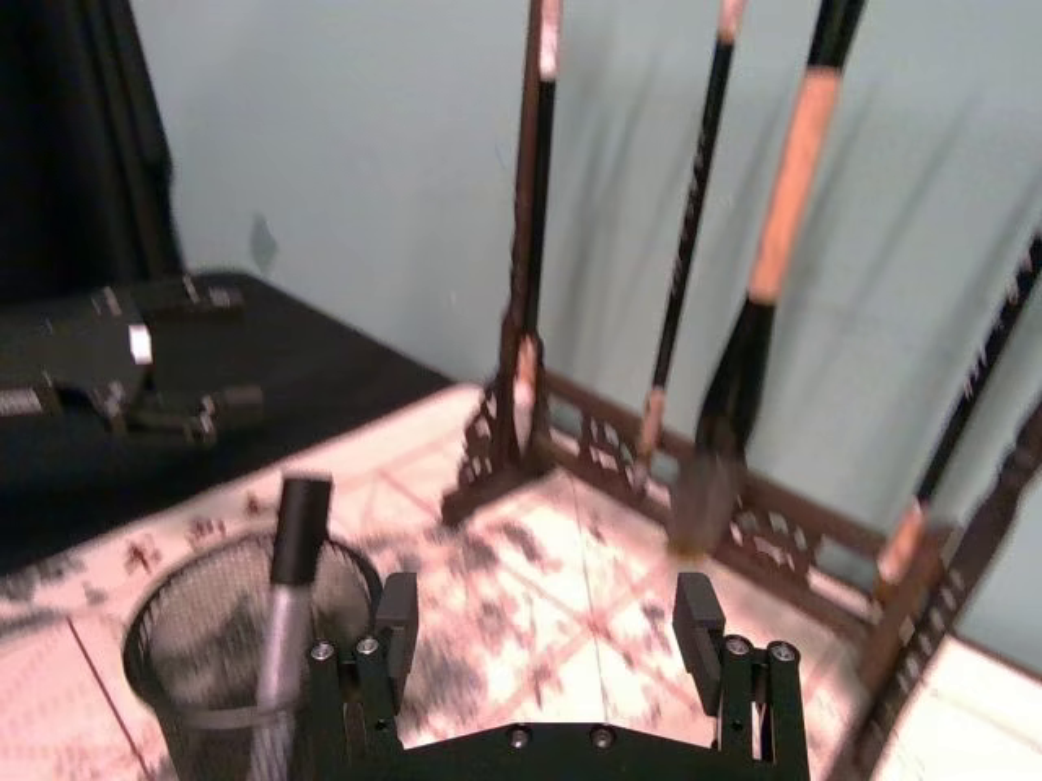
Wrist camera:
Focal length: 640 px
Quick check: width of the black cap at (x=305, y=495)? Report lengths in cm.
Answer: 1.9cm
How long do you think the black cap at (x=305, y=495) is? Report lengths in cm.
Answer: 4.1cm
